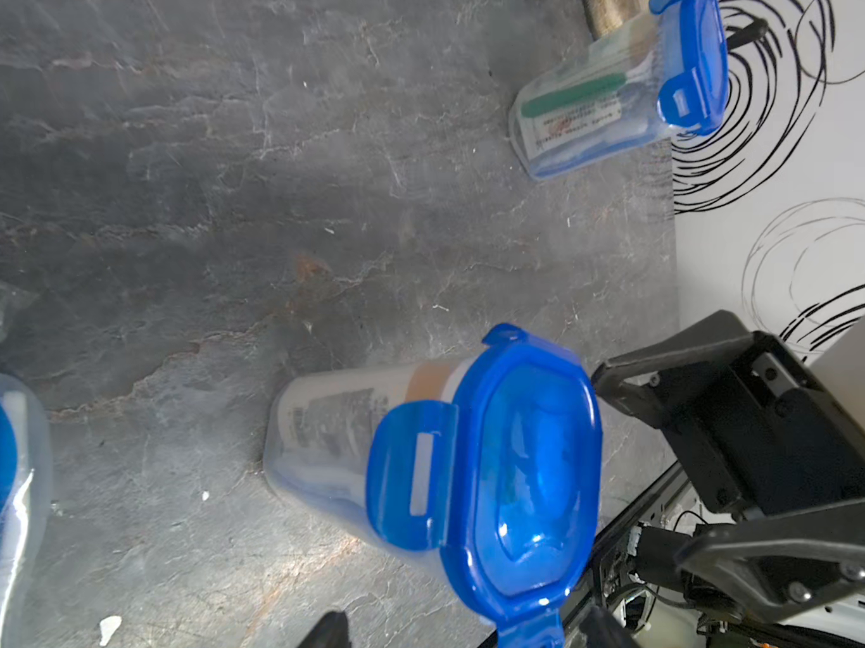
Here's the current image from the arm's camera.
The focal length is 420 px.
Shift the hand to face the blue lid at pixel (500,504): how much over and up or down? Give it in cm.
The sideways and vertical offset from the gripper's axis to the blue lid at pixel (500,504) is 1.0 centimetres to the right and 0.6 centimetres up.
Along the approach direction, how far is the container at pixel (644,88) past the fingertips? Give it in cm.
Projected onto the approach axis, the distance from the fingertips to the container at pixel (644,88) comes to 27.8 centimetres.
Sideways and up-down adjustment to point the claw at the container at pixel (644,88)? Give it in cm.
Getting the TCP in line with the container at pixel (644,88) takes 12.2 centimetres to the right and 12.6 centimetres up.
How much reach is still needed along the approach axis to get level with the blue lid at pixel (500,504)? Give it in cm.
The forward offset of the blue lid at pixel (500,504) from the gripper's fingertips along the approach axis is 3.0 centimetres.
